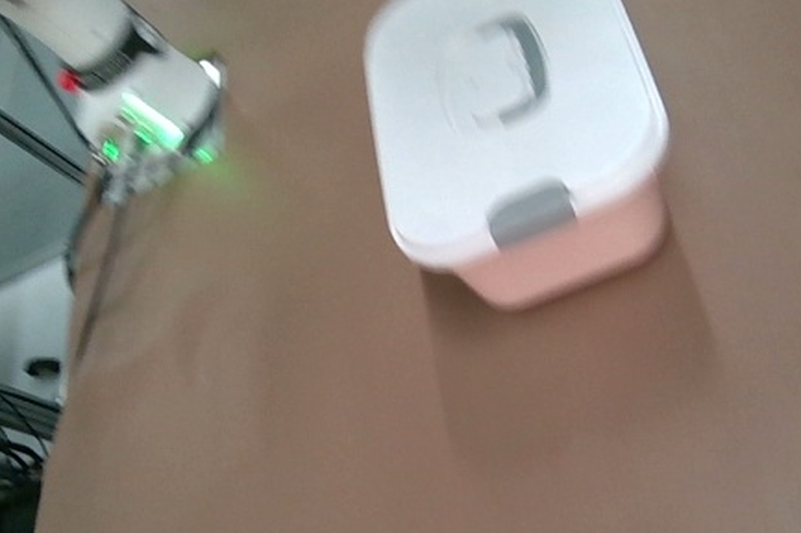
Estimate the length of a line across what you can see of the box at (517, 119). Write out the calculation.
Real span ~ 24.0 cm
Opposite edges: (379, 174), (648, 69)
Span in pixels = sqrt((648 - 379)**2 + (174 - 69)**2) = 289 px
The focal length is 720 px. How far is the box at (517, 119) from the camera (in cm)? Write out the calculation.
Distance from the camera = focal length * real span / span in pixels = 720 * 24.0 / 289 = 59.8 cm
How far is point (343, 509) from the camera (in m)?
0.703
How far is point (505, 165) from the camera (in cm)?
57.5
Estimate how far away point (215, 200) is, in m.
0.973
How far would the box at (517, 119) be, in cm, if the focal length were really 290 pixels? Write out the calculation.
Distance from the camera = focal length * real span / span in pixels = 290 * 24.0 / 289 = 24.1 cm
